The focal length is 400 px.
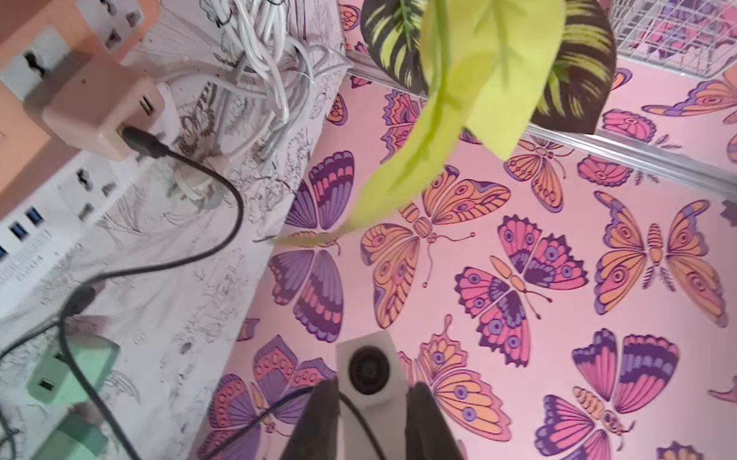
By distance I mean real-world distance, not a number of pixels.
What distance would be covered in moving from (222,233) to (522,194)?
0.526 meters

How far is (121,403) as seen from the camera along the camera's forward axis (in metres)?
0.427

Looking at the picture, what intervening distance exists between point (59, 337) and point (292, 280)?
17.47 inches

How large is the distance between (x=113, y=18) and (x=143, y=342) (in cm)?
31.2

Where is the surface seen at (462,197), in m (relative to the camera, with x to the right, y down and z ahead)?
(0.175, -0.061, 0.744)

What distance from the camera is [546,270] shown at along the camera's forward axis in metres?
0.711

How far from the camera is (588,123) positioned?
175 mm

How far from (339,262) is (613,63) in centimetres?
61.0

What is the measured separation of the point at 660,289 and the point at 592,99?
675 millimetres

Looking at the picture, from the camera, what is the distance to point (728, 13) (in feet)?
1.421

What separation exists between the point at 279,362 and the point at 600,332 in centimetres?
54.3

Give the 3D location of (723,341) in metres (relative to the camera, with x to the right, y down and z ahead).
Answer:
(0.585, 0.168, 0.674)

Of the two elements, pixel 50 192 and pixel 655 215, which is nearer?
pixel 50 192

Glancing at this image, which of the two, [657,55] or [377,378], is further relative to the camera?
[657,55]

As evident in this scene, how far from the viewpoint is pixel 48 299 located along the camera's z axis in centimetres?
28.9

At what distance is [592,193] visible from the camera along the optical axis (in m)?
0.728

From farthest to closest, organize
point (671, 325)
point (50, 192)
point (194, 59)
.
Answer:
point (671, 325) → point (194, 59) → point (50, 192)

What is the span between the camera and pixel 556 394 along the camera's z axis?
0.679 meters

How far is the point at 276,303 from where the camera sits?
73.5 cm

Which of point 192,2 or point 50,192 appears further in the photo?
point 192,2

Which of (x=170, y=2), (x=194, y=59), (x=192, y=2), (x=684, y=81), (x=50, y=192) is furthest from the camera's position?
(x=684, y=81)

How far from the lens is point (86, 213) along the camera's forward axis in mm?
252

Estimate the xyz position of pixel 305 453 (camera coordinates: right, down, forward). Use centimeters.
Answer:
(-1.1, 3.6, 7.5)
